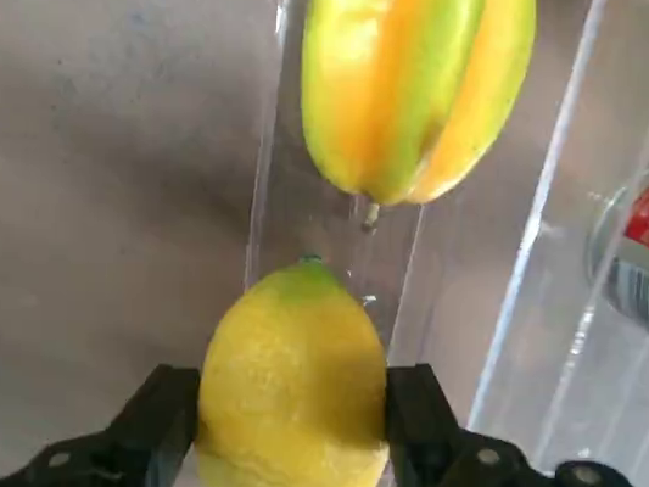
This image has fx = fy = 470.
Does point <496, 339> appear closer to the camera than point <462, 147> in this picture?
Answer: no
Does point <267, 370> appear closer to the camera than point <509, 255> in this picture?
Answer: yes
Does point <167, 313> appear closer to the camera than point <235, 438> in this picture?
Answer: no
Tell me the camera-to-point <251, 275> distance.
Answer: ~20.5 cm
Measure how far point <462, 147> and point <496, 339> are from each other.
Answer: ~13.1 cm
